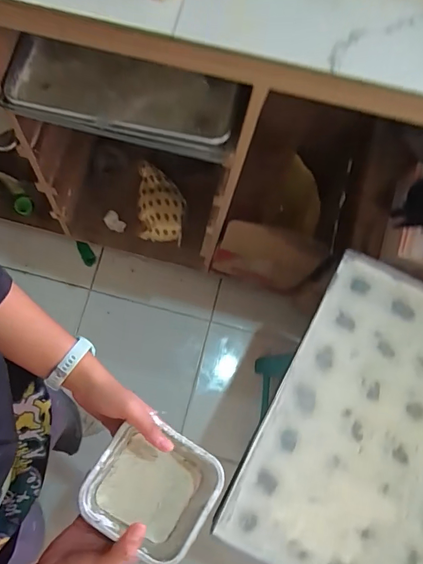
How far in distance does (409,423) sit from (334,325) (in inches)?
9.02

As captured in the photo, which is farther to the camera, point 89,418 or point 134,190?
point 134,190

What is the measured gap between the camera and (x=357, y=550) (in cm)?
70.8

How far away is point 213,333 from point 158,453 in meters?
0.876

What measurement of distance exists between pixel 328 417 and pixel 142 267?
752 millimetres

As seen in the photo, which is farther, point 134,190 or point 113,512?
point 134,190

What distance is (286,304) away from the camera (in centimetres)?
122.9

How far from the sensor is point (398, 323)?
860 mm

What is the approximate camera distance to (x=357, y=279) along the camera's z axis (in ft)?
2.858

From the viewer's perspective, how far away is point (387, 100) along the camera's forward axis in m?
0.616

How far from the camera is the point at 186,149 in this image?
2.425ft

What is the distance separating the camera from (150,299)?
1.314 m

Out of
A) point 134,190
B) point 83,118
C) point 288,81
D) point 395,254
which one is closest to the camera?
point 288,81

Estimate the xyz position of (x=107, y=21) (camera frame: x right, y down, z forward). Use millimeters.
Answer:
(-143, -335, 591)

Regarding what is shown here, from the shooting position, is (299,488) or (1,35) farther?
(299,488)

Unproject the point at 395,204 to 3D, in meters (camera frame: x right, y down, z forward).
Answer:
(0.383, -0.150, 0.976)

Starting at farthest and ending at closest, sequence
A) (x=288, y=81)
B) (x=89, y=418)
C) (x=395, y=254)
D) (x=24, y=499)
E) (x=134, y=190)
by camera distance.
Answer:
(x=134, y=190) → (x=89, y=418) → (x=395, y=254) → (x=288, y=81) → (x=24, y=499)

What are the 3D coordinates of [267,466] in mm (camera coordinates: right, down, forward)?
(102, 345, 731)

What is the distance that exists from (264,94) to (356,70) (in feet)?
0.386

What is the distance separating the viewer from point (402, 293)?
2.877 feet

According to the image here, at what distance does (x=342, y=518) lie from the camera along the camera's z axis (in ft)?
2.374

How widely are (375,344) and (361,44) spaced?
50.0 cm

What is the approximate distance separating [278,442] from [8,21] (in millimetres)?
795
